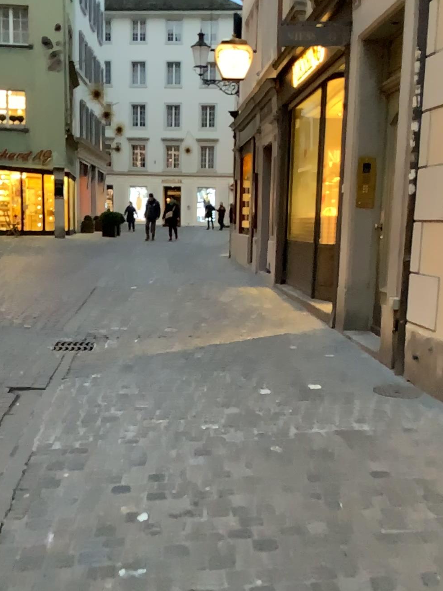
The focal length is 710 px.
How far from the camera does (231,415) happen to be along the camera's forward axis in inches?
171

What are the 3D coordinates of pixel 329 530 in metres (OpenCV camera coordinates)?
(0.42, 0.92, 2.78)

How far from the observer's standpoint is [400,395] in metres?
4.83

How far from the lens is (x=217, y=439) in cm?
390

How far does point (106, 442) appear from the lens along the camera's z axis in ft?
12.5

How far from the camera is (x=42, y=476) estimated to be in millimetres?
3315

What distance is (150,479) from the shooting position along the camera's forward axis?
330cm

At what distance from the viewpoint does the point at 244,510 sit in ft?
9.75

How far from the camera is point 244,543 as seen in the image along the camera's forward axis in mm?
2672

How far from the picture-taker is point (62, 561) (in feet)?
8.28
